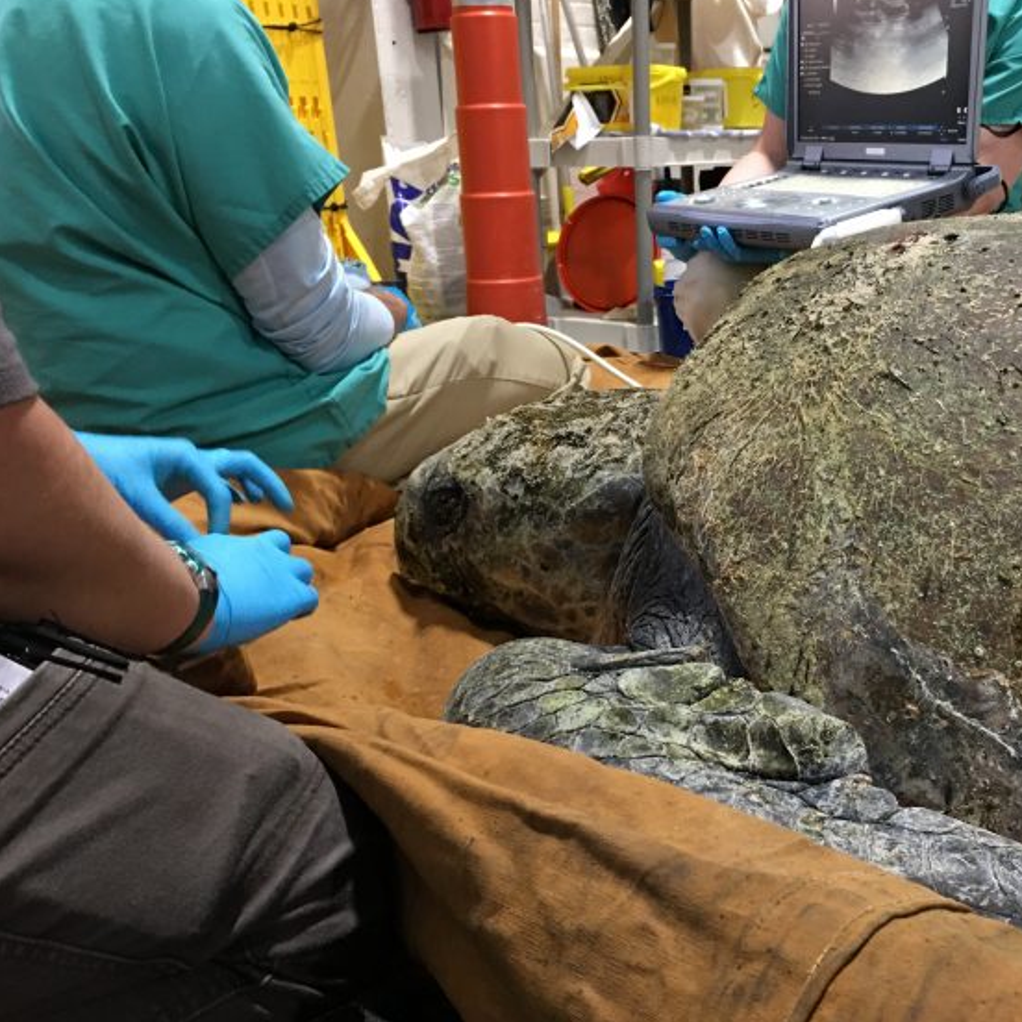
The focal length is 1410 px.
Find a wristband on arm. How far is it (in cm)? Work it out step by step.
Position in the image: (204, 598)
Edge pixels: (184, 650), (199, 554)
Size in pixels = √((199 - 184)² + (650 - 554)²) = 97 px
Physical size ≈ 7.6 cm
Distance = focal length × physical size / size in pixels = 1410 × 7.6 / 97 = 110.5 cm
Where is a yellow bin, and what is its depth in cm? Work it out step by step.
Position in the image: (624, 93)
Edge pixels: (565, 80), (680, 102)
Size in pixels = √((680 - 565)² + (102 - 80)²) = 117 px
Physical size ≈ 23.1 cm
Distance = focal length × physical size / size in pixels = 1410 × 23.1 / 117 = 278.4 cm
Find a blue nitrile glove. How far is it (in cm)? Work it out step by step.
Position in the image: (182, 476)
Edge pixels: (91, 458), (293, 502)
Size in pixels = √((293 - 91)² + (502 - 458)²) = 207 px
Physical size ≈ 18.5 cm
Distance = focal length × physical size / size in pixels = 1410 × 18.5 / 207 = 126.0 cm
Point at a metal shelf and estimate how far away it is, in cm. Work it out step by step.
Position in the image: (648, 150)
Edge pixels: (530, 156), (754, 143)
Size in pixels = √((754 - 530)² + (156 - 143)²) = 224 px
Physical size ≈ 42.4 cm
Distance = focal length × physical size / size in pixels = 1410 × 42.4 / 224 = 266.9 cm
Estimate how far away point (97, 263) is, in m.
1.507
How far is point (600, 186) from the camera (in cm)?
296.5
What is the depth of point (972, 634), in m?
1.020
